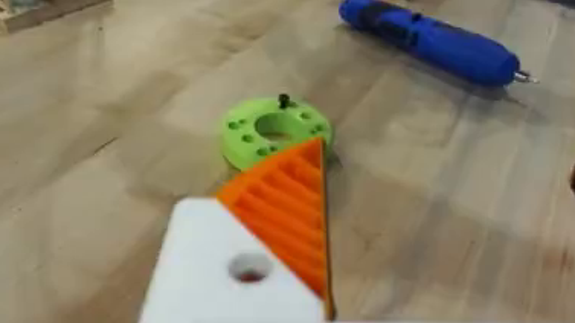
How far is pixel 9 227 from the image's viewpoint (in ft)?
1.191

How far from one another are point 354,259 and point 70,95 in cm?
28.0

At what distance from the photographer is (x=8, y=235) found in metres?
0.359

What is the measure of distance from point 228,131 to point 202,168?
0.111ft

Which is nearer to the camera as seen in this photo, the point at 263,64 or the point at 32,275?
the point at 32,275

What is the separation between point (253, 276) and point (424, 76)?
1.521 feet

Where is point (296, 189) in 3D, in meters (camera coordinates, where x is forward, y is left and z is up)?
(0.165, -0.003, -0.008)

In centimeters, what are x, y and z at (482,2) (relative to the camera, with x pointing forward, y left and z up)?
(73.8, -26.9, 21.9)

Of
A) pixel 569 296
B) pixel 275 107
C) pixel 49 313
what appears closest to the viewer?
pixel 49 313

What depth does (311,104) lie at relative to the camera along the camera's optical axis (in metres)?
0.501

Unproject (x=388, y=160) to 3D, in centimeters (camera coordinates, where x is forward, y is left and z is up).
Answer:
(44.9, -8.2, 0.1)

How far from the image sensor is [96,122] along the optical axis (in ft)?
1.484

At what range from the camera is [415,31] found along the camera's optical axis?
563 mm

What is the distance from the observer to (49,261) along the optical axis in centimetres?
34.6

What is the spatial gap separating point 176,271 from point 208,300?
0.012 meters

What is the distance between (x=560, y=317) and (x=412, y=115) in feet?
0.720

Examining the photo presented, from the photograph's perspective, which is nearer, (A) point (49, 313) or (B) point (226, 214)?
(B) point (226, 214)

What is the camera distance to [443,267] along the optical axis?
36.9 cm

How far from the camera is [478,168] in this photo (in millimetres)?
452

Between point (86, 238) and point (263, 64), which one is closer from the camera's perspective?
point (86, 238)

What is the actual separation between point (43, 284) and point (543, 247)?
328mm

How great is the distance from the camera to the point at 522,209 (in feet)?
1.376

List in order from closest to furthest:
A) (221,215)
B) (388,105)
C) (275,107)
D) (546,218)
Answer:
(221,215), (546,218), (275,107), (388,105)
